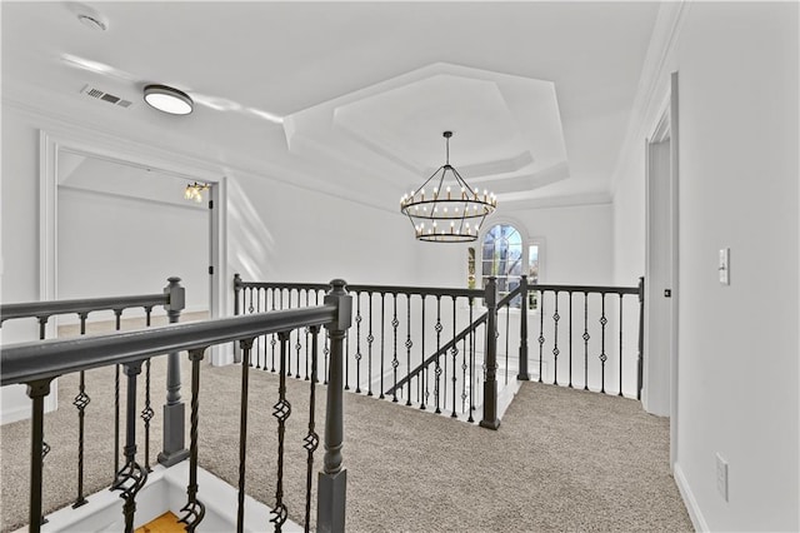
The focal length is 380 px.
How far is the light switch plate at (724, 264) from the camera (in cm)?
132.3
